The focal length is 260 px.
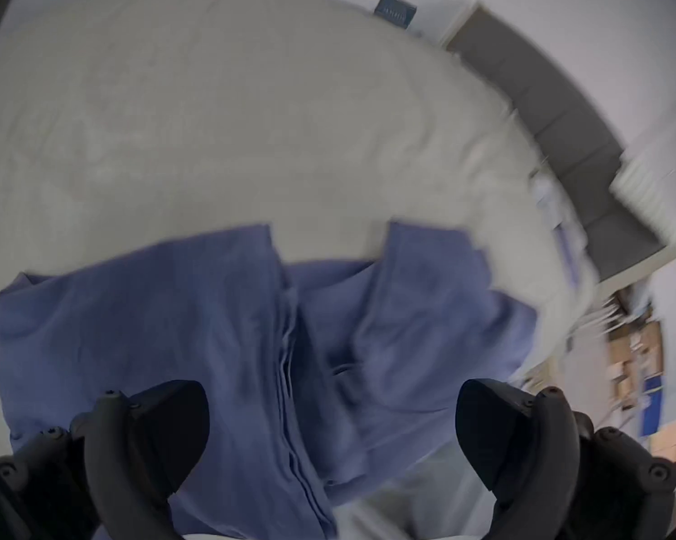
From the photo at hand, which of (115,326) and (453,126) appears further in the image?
(453,126)

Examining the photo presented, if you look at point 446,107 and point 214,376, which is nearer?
point 214,376

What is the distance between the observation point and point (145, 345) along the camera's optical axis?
0.111 meters

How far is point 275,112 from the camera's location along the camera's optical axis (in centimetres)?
20.6

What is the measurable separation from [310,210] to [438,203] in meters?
0.162

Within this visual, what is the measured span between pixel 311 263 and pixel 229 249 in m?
0.056

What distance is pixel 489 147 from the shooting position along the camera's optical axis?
0.422 metres

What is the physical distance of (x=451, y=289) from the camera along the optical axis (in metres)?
0.223

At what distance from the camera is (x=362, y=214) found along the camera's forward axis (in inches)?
8.33

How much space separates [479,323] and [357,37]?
0.572 metres

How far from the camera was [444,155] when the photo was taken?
320 millimetres

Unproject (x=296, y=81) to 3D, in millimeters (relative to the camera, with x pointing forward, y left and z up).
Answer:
(237, 46, 213)

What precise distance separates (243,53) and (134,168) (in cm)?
21.3

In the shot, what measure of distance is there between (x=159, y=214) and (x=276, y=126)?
5.05 inches

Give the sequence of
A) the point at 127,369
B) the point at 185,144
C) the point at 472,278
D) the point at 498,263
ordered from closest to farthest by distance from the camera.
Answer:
the point at 127,369 → the point at 185,144 → the point at 472,278 → the point at 498,263

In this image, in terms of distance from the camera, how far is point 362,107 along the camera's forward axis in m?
0.270

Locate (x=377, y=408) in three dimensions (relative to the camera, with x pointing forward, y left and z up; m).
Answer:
(0.164, -0.028, -0.098)

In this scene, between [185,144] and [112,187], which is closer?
[112,187]

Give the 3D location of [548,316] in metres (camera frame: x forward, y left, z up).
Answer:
(0.353, -0.372, -0.086)

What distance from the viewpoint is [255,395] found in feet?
0.433

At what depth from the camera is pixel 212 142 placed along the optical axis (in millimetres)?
168

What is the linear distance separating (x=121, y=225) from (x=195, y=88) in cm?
15.3

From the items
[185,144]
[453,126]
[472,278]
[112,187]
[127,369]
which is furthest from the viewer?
[453,126]
